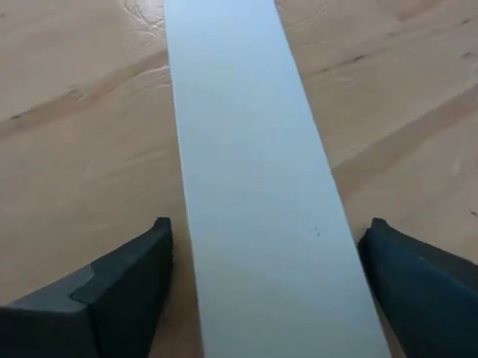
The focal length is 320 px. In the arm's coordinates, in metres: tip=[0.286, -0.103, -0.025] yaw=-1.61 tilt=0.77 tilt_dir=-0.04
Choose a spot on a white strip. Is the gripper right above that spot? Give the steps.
White strip: at (254, 179)
Spot straight below the gripper: (266, 237)
Offset right in the image ≈ -0.004 m
Offset up in the image ≈ 0.016 m
Image right, in the arm's axes = (cos(yaw), sin(yaw)) = (cos(-1.61), sin(-1.61)) = (-0.039, -0.999)
Image up, in the arm's axes = (-sin(yaw), cos(yaw)) = (0.999, -0.039)
Move = offset right × image right + offset up × image up = -0.004 × (-0.039, -0.999) + 0.016 × (0.999, -0.039) = (0.016, 0.003) m
New position = tip + move = (0.286, -0.103) + (0.016, 0.003) = (0.302, -0.100) m
Length of the move = √(0.016² + 0.003²) = 0.016 m
Lined up (within 0.02 m)? 0.016 < 0.02, so yes
